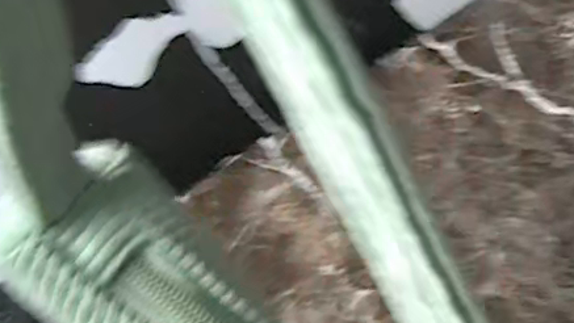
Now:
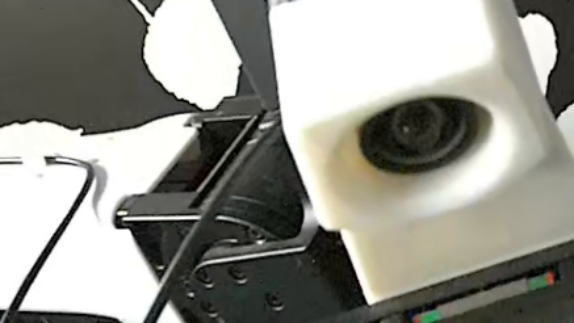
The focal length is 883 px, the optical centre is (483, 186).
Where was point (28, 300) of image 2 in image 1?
moved
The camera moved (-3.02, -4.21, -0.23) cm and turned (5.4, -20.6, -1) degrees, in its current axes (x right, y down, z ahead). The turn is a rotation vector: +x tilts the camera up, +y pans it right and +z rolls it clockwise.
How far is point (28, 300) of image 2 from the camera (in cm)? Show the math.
Match in image 1: it moved, so can't triangulate
Depth by eye ≈ 30.6 cm
